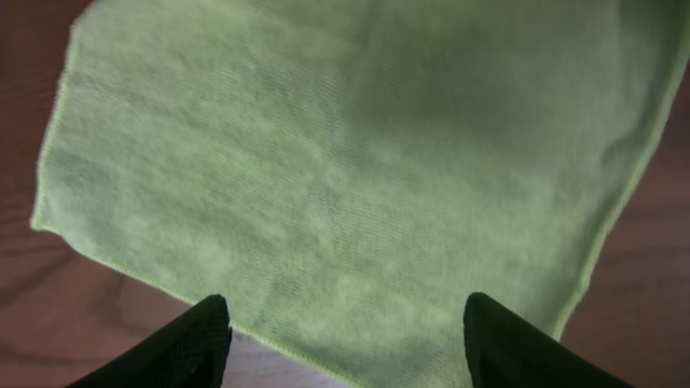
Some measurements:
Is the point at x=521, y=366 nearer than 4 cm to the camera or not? no
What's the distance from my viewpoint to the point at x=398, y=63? 17.7 cm.
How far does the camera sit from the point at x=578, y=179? Approximately 17.5 cm.
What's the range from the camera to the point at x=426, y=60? The camera is 17.5 cm from the point at x=426, y=60.
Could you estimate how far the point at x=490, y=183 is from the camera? Around 18.0 cm.
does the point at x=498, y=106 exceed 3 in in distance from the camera yes
